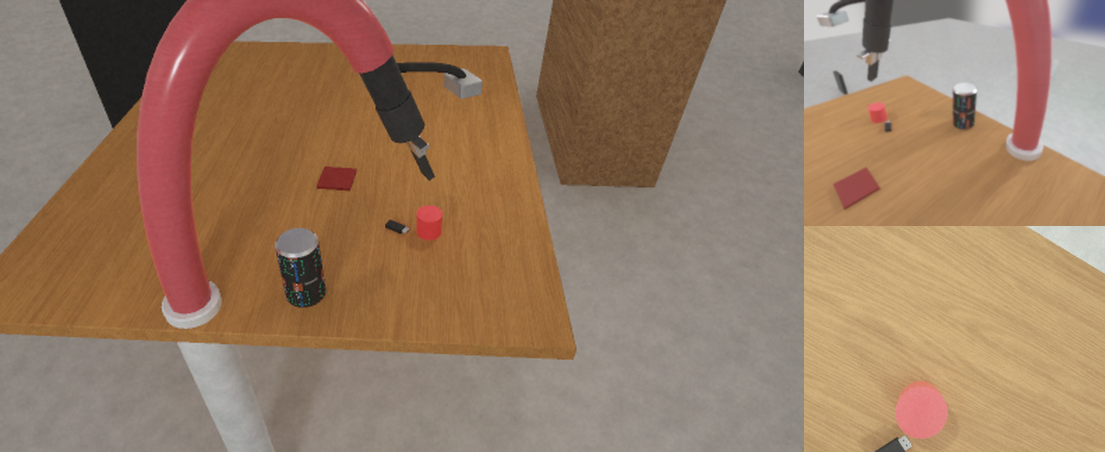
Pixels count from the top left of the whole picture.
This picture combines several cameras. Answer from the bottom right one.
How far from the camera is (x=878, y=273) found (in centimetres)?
26.6

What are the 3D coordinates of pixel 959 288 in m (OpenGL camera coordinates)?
(0.005, 0.055, -0.279)

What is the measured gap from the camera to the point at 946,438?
0.268 meters

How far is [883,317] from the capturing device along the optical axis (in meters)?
0.264

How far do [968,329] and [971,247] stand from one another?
9.1 cm

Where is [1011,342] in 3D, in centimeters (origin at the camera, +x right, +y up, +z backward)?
(6.3, -0.4, -28.6)

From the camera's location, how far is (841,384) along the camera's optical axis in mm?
253

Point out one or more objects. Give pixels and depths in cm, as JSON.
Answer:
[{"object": "cylinder", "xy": [921, 410], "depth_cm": 22.2}]

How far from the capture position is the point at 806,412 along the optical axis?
24.5 cm

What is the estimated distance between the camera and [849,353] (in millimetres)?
256

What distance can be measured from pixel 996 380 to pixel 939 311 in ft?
0.322

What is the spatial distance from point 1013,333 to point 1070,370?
0.256ft

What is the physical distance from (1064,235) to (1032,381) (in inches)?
38.96

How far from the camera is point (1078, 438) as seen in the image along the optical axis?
0.959 ft

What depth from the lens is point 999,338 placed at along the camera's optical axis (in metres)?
0.283
